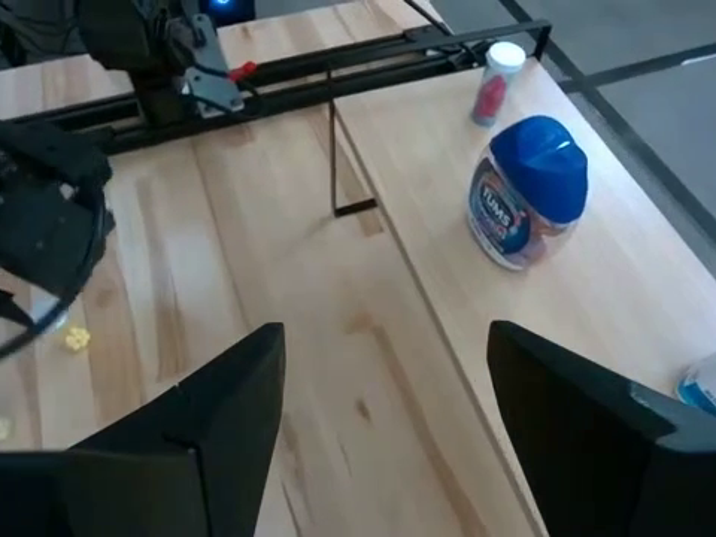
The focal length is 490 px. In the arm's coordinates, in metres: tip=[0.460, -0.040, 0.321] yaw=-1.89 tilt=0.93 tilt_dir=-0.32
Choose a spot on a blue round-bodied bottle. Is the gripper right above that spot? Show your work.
Blue round-bodied bottle: pixel (524, 190)
Where the gripper would land: (367, 510)
Error right in the image ≈ 0.084 m
Error up in the image ≈ 0.140 m
Image right, in the arm's axes = (cos(yaw), sin(yaw)) = (cos(-1.89), sin(-1.89)) = (-0.314, -0.949)
Image up, in the arm's axes = (-sin(yaw), cos(yaw)) = (0.949, -0.314)
Move = error right · image right + error up · image up = 0.084 · (-0.314, -0.949) + 0.140 · (0.949, -0.314) = (0.106, -0.124) m
Goal = tip + move = (0.460, -0.040) + (0.106, -0.124) = (0.566, -0.164) m
Length of the move = √(0.106² + (-0.124)²) = 0.163 m
Lined up (within 0.02 m)? 0.163 ≥ 0.02, so no
